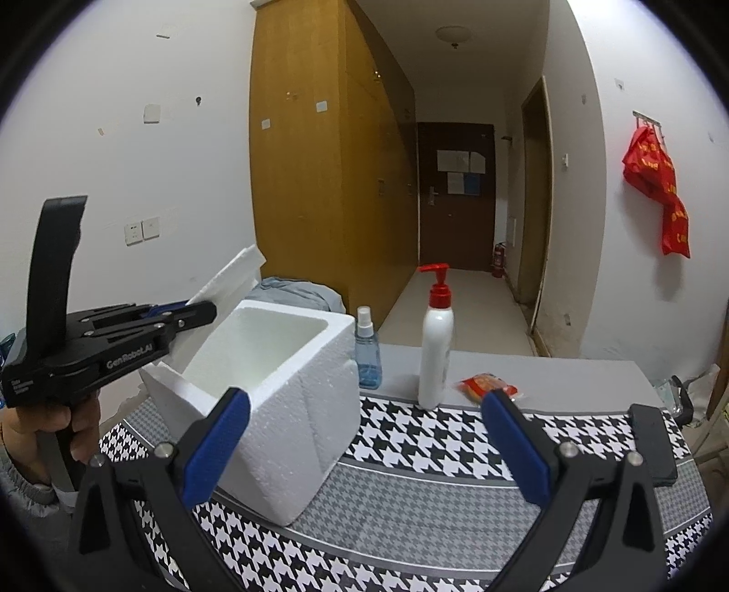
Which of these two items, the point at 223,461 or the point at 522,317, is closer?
the point at 223,461

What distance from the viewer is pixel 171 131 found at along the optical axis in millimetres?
832

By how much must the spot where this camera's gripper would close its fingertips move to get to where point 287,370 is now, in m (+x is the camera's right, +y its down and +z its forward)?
(-0.059, 0.009, 0.071)

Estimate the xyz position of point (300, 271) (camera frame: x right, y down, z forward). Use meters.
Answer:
(-0.374, -0.222, 1.566)

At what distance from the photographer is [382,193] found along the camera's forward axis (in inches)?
77.28

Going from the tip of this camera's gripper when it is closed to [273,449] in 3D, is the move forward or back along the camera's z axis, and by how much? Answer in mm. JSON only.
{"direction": "forward", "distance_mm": 49}

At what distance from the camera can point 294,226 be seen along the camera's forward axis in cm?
146.3

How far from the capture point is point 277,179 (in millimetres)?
1379

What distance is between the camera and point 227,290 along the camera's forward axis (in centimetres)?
21.1

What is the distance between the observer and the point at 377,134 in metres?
1.71

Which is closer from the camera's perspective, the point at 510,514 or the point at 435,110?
the point at 510,514

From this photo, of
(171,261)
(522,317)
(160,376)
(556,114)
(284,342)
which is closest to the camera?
(160,376)

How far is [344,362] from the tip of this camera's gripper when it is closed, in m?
0.15

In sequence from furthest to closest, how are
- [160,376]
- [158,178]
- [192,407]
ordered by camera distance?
1. [158,178]
2. [160,376]
3. [192,407]

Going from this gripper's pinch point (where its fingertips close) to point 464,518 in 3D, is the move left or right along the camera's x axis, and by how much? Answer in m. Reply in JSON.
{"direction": "right", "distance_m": 0.099}

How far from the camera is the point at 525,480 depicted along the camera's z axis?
6.5cm

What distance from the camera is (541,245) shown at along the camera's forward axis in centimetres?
223.6

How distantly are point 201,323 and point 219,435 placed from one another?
137 millimetres

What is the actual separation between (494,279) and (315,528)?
3.56 meters

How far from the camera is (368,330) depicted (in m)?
0.40

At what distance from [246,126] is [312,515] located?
69.82 inches

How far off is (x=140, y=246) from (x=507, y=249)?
359.6cm

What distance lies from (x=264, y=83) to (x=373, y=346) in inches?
65.90

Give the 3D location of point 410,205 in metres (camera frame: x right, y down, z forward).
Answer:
(0.523, -1.207, 3.055)

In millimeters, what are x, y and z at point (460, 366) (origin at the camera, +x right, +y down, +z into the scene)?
(166, 98, 459)

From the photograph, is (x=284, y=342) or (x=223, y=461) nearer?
(x=223, y=461)

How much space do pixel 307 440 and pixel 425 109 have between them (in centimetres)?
402.6
